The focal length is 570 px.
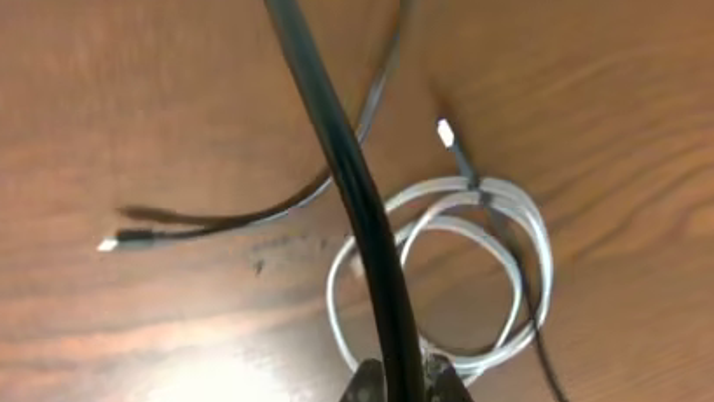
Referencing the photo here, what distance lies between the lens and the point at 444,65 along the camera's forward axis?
0.326 m

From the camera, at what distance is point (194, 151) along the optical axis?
32.1cm

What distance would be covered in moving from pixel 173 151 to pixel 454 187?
16.1 cm

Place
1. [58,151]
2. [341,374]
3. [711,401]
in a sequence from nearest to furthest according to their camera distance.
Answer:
1. [58,151]
2. [341,374]
3. [711,401]

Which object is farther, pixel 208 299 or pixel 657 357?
pixel 657 357

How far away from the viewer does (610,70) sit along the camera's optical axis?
334 millimetres

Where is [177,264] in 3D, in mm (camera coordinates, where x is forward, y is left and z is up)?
(327, 101, -36)

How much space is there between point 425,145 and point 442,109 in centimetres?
2.4

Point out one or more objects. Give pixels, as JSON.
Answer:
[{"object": "thick black wire", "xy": [313, 76]}]

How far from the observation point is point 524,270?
1.127 ft

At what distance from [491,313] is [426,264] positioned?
0.171 ft

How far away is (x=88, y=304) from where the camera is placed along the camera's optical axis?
1.068ft

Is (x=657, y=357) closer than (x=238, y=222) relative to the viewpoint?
No

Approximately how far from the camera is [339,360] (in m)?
0.340

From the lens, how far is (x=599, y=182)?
0.341 m

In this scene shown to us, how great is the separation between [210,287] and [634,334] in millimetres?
268

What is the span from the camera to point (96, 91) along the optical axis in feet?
1.030

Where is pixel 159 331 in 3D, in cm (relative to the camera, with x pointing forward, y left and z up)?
(33.0, 11.2, -7.5)
